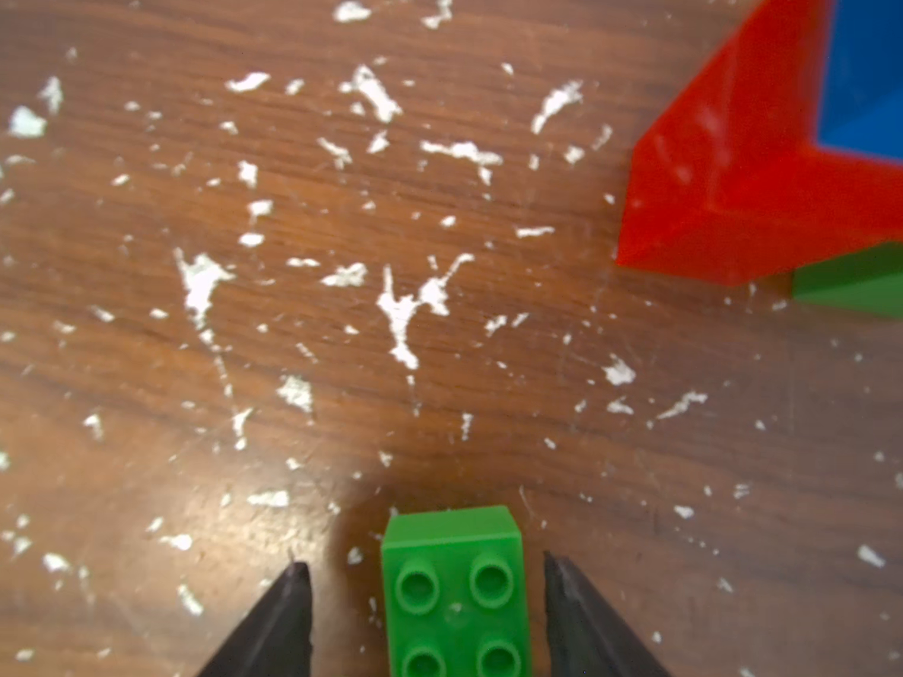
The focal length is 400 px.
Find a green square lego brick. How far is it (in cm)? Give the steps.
Location: (455, 599)
Endpoints: (385, 607), (526, 595)
Apparent size = sqrt((526 - 385)^2 + (607 - 595)^2) = 142 px
Real size ≈ 3.1 cm
Depth = focal length * real size / apparent size = 400 * 3.1 / 142 = 8.7 cm
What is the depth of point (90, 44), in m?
0.12
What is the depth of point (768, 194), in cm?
6.7
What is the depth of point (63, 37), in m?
0.12
